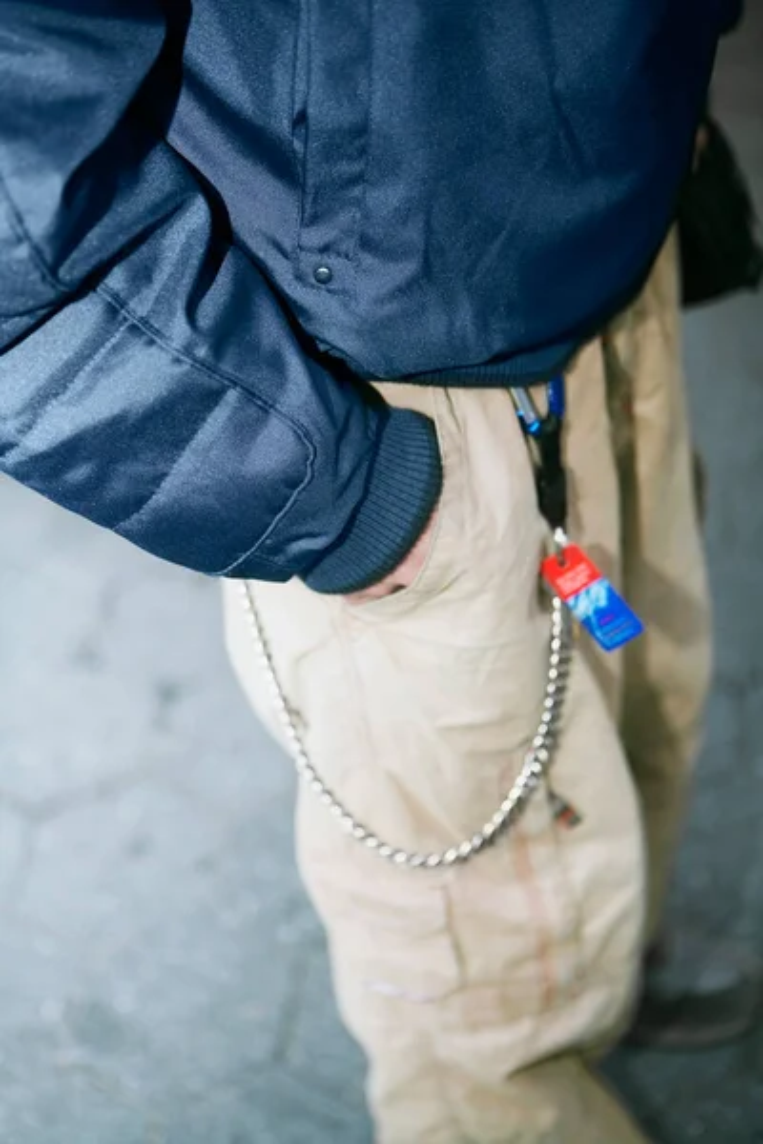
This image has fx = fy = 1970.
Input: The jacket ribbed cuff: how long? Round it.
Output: Roughly 0.1 m at its longest.
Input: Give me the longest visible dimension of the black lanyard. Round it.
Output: My estimate is 0.1 m.
